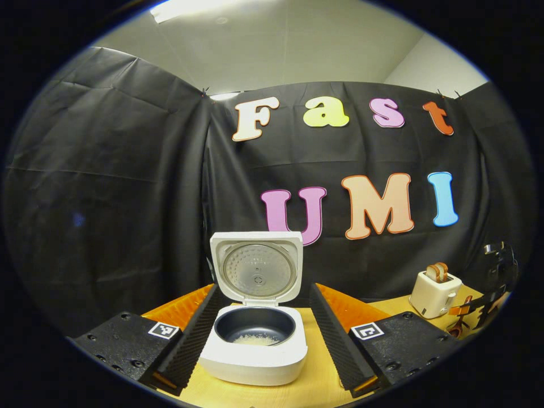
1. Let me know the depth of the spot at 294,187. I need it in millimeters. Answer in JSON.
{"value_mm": 793}
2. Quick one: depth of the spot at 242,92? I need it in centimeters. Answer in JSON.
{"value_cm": 98.1}
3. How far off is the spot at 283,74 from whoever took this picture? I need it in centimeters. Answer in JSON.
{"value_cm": 94.9}
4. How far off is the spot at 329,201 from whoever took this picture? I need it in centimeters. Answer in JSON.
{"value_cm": 73.2}
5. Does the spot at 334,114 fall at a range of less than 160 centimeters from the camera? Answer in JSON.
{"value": true}
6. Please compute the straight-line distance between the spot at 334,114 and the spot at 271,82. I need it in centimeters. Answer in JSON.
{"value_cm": 59.8}
